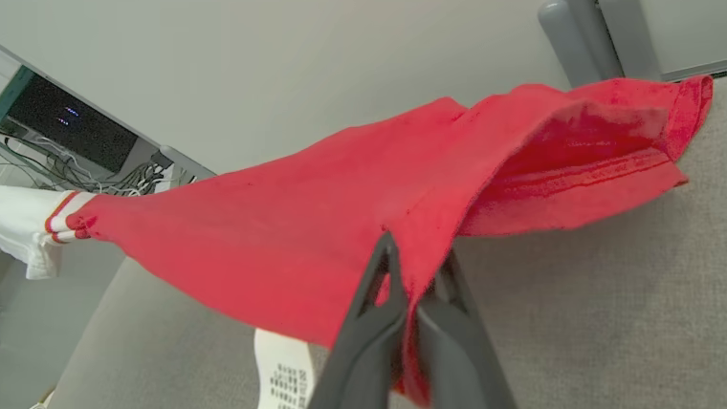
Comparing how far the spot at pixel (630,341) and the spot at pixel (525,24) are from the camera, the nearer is the spot at pixel (630,341).
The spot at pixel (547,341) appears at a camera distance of 22 cm.
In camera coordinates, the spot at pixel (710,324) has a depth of 18 cm.
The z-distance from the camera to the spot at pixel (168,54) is 82 cm.
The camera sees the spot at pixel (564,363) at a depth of 21 cm.
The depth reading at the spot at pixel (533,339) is 22 cm.
